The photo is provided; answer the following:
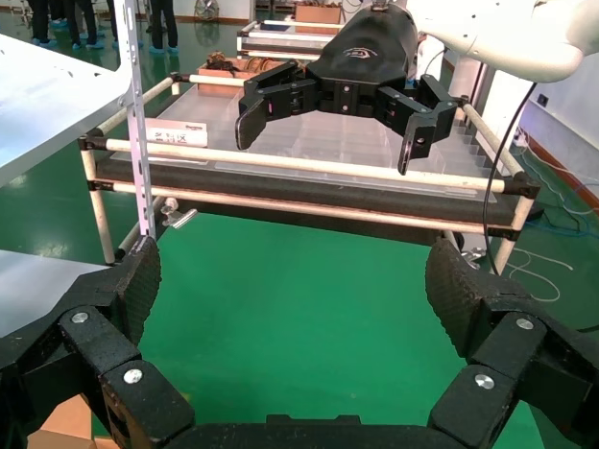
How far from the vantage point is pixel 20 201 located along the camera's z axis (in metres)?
2.056

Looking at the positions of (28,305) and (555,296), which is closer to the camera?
(28,305)

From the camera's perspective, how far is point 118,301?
113 mm

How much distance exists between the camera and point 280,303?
64.7 cm

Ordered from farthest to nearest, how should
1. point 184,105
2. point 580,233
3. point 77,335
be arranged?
1. point 580,233
2. point 184,105
3. point 77,335

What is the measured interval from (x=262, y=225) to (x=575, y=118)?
2650 mm

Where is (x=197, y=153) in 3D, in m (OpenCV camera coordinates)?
(-0.248, -0.170, 0.995)

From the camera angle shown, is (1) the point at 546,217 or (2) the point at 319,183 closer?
(2) the point at 319,183

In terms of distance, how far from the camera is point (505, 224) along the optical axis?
0.993 m

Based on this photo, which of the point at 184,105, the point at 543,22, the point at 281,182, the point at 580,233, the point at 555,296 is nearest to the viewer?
the point at 543,22

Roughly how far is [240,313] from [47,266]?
0.501m

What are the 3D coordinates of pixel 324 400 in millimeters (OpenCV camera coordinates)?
(31, 218, 516)

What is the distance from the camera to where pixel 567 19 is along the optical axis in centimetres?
49.8

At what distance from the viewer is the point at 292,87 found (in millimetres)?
292

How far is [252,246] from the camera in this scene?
765 mm

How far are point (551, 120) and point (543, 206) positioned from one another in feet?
2.610

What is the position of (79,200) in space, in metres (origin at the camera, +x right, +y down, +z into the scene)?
(-1.153, -0.123, 2.107)

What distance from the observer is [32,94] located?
0.542 metres

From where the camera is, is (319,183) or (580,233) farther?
(580,233)

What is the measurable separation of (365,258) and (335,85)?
1.654 feet

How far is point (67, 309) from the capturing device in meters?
0.106

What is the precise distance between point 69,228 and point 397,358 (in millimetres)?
1807

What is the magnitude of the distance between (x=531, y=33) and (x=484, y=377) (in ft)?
1.814
